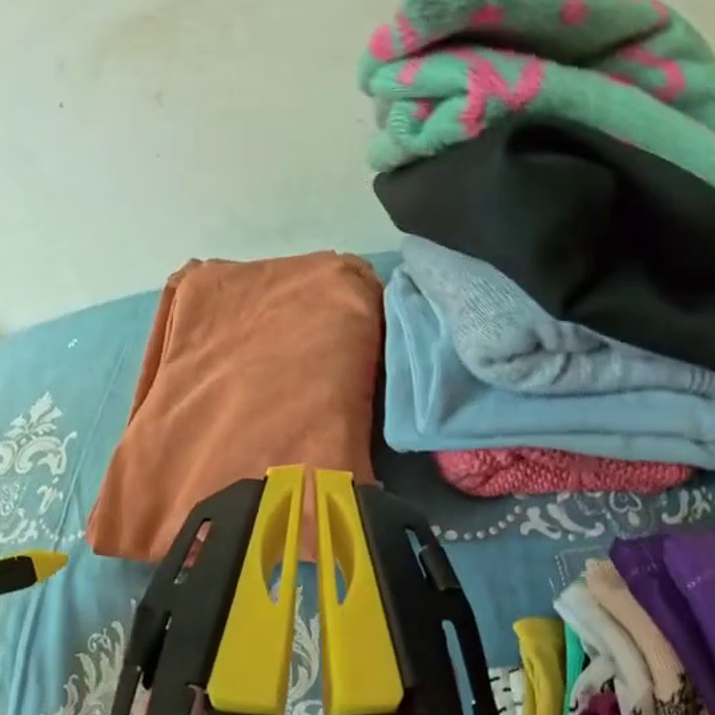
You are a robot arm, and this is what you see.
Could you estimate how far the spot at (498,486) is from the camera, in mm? roughly 355 mm
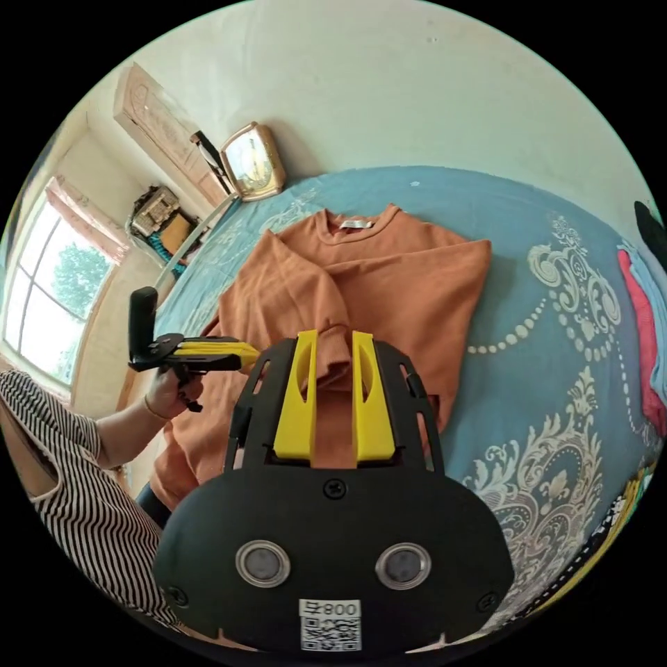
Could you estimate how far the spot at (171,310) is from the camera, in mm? roughly 795 mm
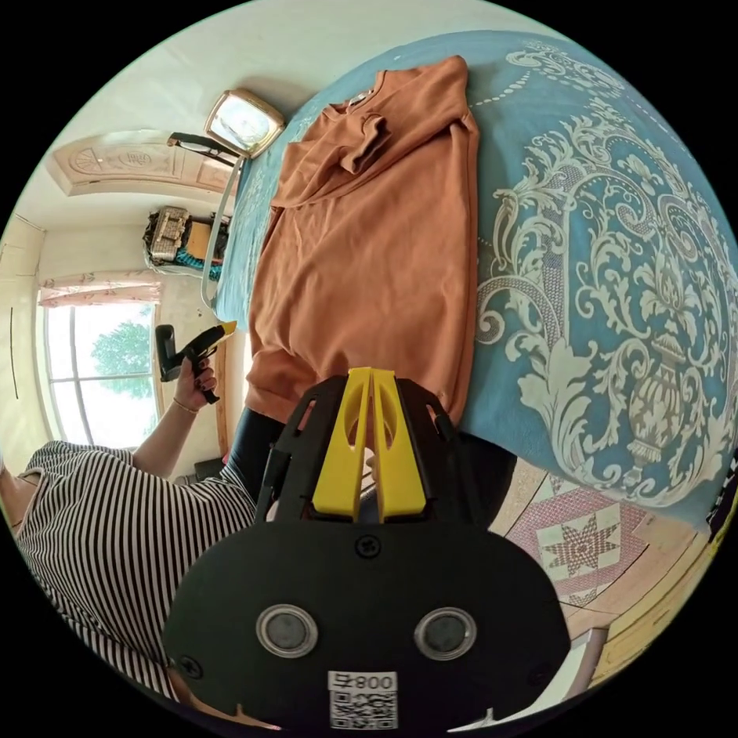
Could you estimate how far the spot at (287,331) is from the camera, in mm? roughly 482 mm
